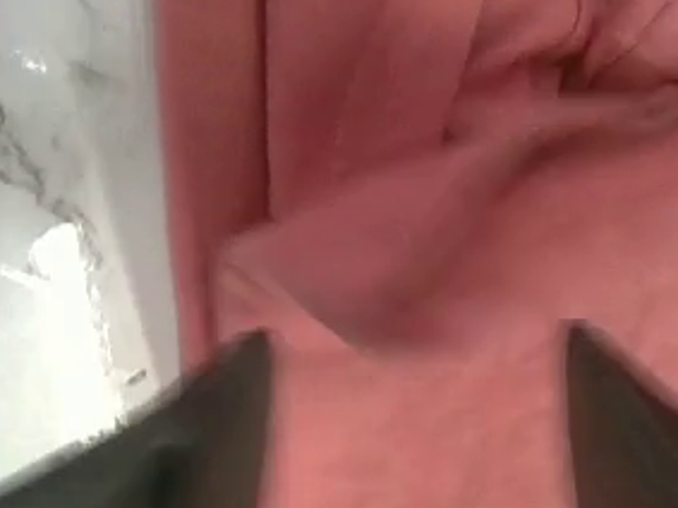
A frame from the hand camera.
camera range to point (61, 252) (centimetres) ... 18
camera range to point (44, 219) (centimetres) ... 18
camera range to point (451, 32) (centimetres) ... 19
